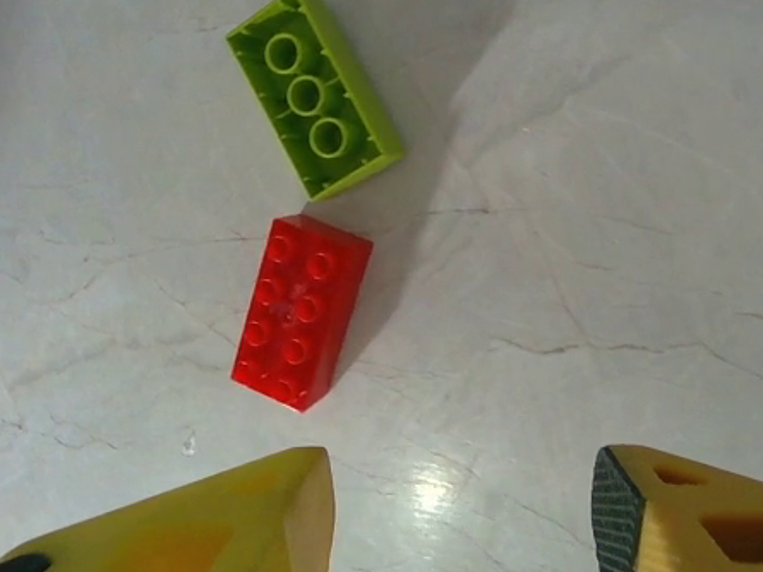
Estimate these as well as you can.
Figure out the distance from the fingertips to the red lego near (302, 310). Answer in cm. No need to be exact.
It's 15 centimeters.
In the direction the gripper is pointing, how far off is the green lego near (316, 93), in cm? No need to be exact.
Estimated 16 centimeters.
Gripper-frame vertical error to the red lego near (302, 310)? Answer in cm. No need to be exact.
Shift 5 centimeters down.
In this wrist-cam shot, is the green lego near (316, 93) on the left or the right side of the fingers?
Looks like left.
